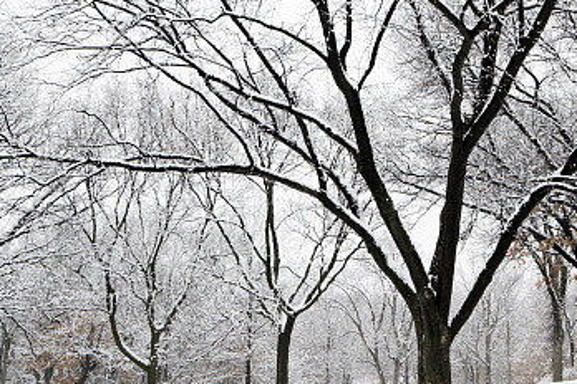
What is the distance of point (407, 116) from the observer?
15.1 metres

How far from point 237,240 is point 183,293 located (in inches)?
170

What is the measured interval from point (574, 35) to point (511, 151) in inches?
183

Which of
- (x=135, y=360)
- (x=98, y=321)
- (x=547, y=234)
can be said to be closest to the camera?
(x=547, y=234)

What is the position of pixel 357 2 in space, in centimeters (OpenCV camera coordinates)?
(105, -284, 1037)

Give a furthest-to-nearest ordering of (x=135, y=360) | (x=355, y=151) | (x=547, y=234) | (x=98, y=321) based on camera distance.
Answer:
(x=98, y=321)
(x=135, y=360)
(x=547, y=234)
(x=355, y=151)

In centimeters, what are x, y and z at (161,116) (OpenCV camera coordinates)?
(-416, -255, 2468)

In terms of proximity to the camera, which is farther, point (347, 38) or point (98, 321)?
point (98, 321)

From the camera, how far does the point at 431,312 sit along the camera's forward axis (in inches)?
364

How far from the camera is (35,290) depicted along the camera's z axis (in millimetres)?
23221

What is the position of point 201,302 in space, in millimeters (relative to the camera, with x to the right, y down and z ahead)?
(-3929, 5196, 33791)

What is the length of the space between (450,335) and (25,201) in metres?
6.38

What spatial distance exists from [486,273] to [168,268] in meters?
22.9

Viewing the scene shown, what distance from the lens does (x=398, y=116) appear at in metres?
15.8

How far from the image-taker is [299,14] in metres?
11.4

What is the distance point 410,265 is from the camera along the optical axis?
30.3 feet

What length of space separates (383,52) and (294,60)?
530cm

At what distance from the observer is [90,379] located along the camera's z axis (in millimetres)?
40467

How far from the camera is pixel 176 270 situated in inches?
1147

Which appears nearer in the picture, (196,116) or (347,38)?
(347,38)

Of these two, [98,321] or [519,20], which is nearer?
[519,20]

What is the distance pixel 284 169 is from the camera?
80.7 ft

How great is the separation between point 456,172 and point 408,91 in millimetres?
7102
